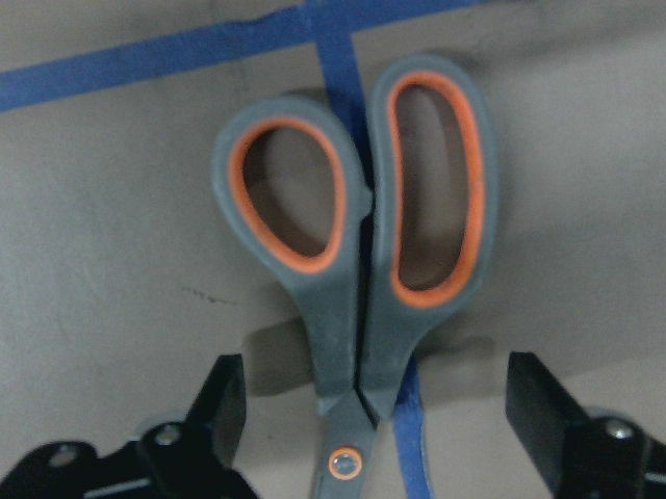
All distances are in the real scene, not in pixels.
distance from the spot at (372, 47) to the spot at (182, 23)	53 mm
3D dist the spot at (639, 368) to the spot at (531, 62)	106 mm
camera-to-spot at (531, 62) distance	140 mm
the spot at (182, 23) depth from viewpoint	134 mm
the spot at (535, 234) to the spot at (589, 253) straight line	19 mm
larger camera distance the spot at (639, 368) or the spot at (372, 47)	The spot at (639, 368)
